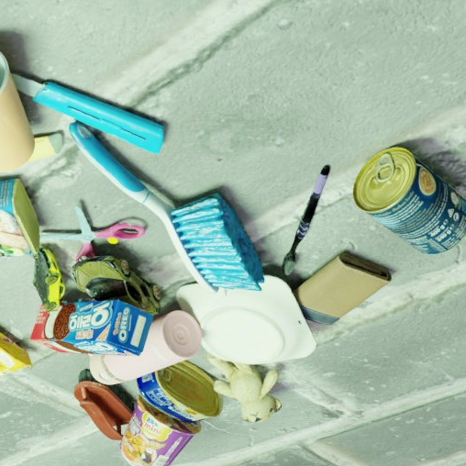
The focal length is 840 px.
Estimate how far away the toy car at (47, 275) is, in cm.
107.7
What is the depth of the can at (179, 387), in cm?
127.1
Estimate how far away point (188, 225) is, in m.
0.920
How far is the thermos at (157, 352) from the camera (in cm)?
116.5
